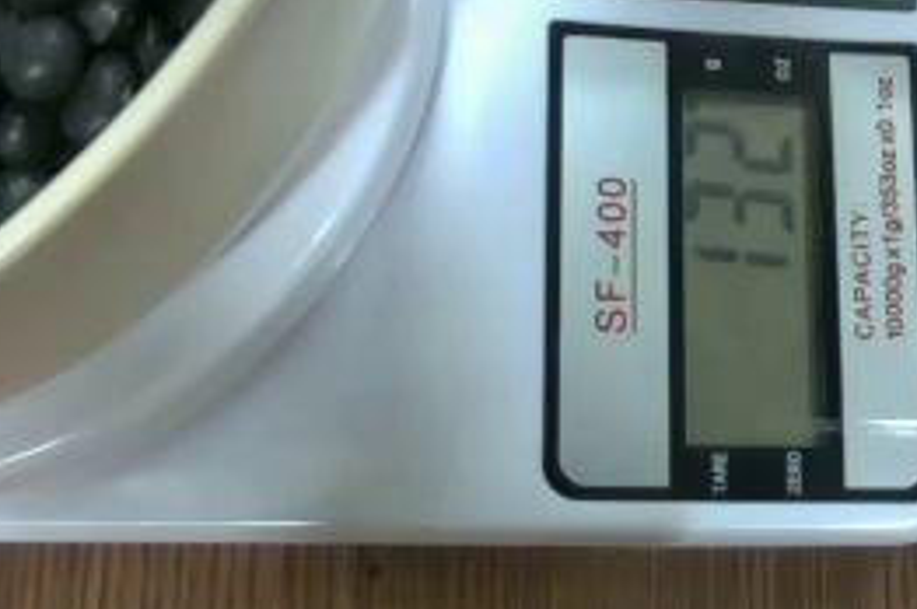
(1) How much jaw opening does the display require in cm? Tell me briefly.
Solution: Roughly 1.9 centimetres.
(2) How far is the display from me, looking through this camera in cm? Tell me briefly.
Solution: I'd say 16.4 centimetres.
(3) Next: overall length of the display. Give it in cm. Tell me briefly.
Solution: close to 5.1 centimetres
(4) How far is the scale at (582, 320) from the round glossy white bowl at (75, 285) in cm? Tell me briefly.
Solution: That's roughly 8.2 centimetres.
